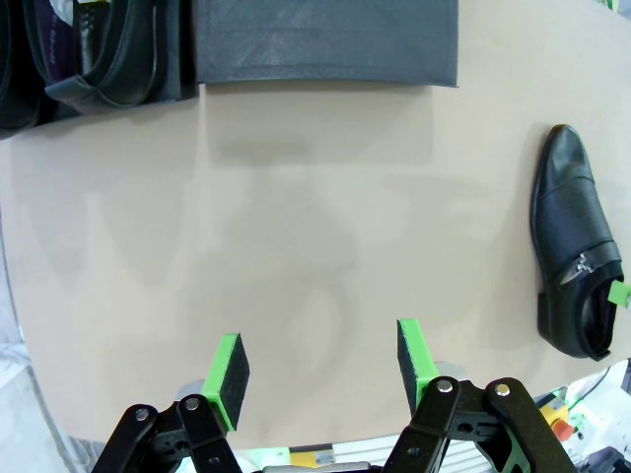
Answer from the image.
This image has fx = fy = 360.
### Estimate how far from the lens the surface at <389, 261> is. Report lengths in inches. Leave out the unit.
13.9

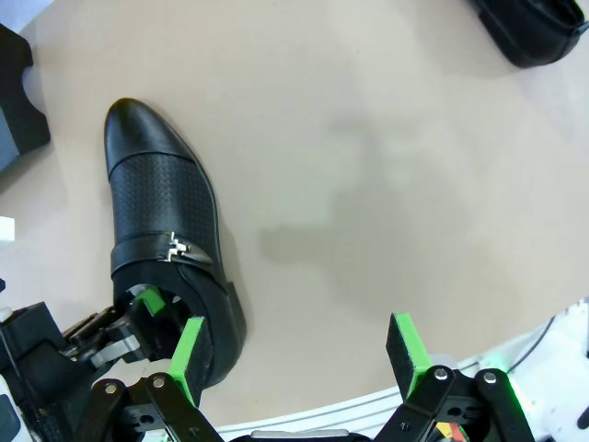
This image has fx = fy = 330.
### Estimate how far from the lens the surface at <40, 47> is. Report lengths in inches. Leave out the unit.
11.5

